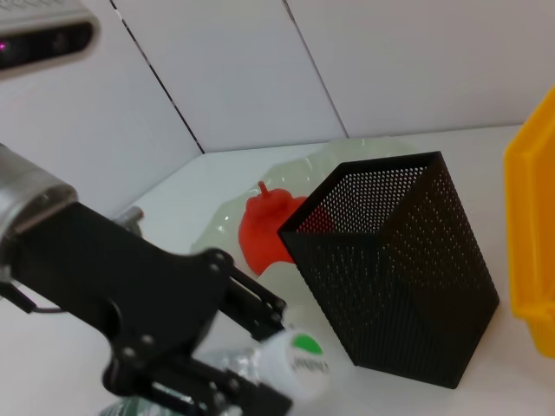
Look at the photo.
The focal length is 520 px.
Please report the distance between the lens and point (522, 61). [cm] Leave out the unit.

48.0

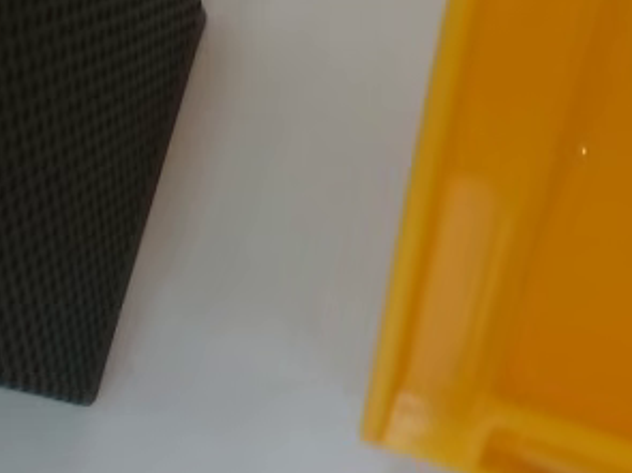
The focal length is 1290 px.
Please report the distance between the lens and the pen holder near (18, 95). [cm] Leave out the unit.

15.0

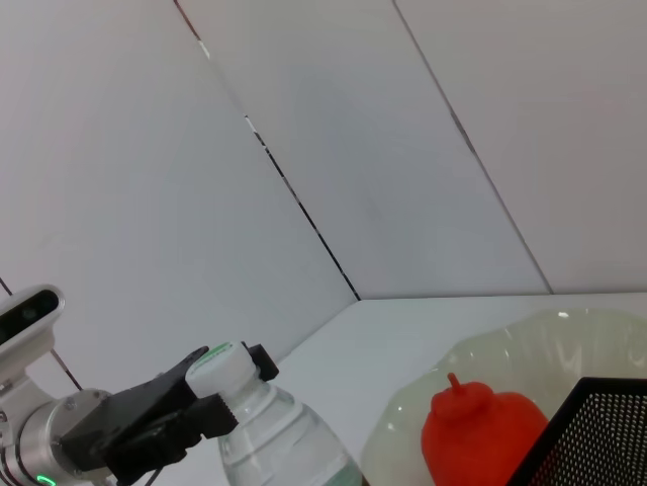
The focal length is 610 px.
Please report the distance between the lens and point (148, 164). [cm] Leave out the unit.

87.0

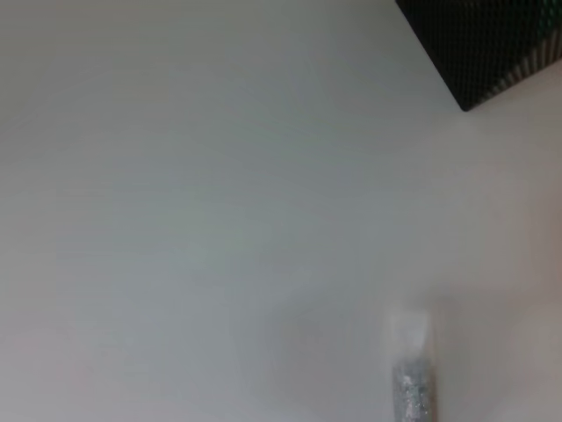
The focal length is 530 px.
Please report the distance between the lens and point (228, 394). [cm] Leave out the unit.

19.0

